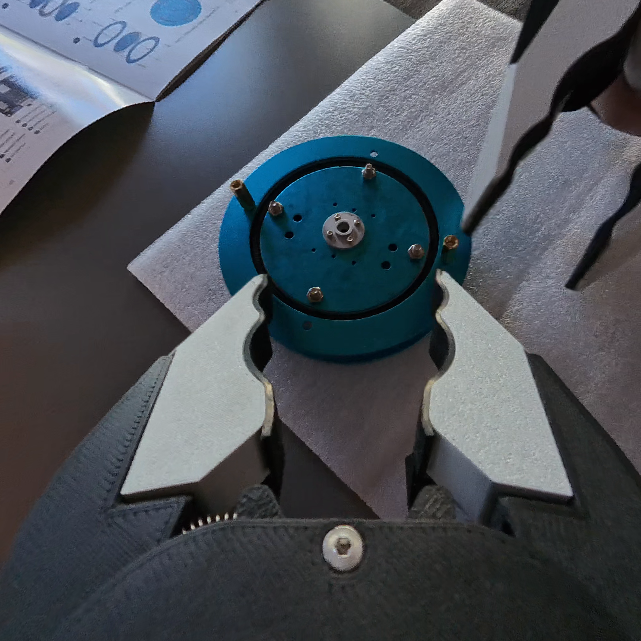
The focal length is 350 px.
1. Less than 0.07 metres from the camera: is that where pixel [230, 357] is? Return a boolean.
false
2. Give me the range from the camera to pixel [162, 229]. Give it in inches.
It's roughly 8.4 inches from the lens.
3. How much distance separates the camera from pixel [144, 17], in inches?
Roughly 11.0 inches from the viewpoint.
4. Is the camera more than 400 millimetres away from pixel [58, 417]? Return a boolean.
false
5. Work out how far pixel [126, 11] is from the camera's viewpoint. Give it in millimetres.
Roughly 283 millimetres from the viewpoint.
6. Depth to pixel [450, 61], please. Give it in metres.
Approximately 0.224 metres.
